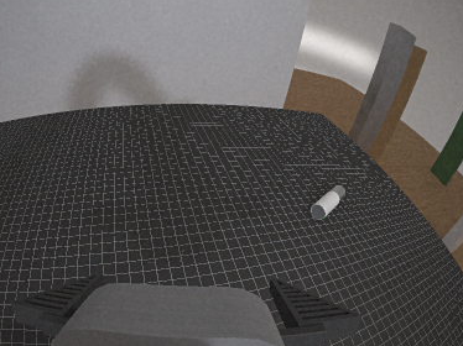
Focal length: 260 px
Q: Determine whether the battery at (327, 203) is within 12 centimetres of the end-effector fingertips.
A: nope
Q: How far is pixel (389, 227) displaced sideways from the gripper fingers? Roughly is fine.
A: right 28 centimetres
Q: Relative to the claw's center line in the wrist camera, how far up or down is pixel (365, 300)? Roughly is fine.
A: down 6 centimetres
